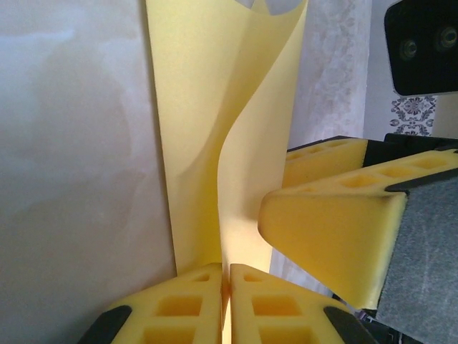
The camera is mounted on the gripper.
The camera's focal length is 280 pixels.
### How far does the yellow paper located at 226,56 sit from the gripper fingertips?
73 millimetres

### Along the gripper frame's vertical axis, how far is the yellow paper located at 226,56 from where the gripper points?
up 66 millimetres

